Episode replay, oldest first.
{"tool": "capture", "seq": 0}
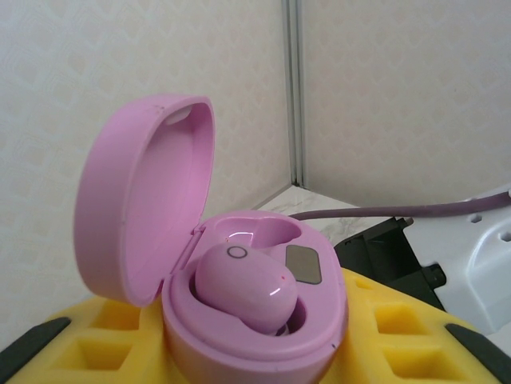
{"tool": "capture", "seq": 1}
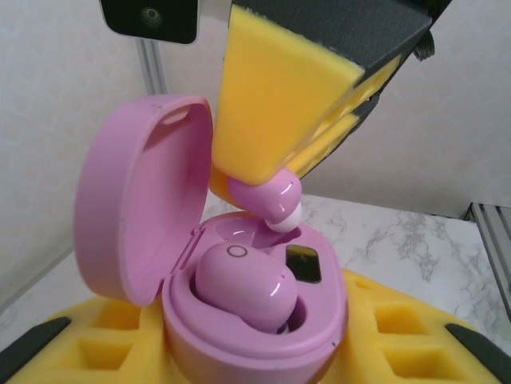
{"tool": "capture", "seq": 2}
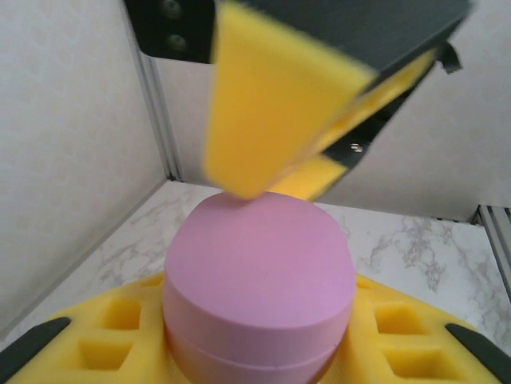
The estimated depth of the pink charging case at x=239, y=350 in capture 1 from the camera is 5.1 centimeters.
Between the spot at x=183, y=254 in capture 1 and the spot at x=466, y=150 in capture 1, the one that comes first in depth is the spot at x=183, y=254 in capture 1.
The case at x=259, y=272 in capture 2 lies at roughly 5.7 centimeters from the camera.
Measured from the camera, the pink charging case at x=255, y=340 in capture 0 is 5.4 centimeters away.
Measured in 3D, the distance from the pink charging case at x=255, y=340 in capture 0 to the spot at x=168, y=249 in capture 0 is 3.7 centimeters.
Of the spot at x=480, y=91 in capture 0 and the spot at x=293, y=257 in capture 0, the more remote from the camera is the spot at x=480, y=91 in capture 0.
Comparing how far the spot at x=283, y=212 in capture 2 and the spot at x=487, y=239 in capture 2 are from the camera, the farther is the spot at x=487, y=239 in capture 2.
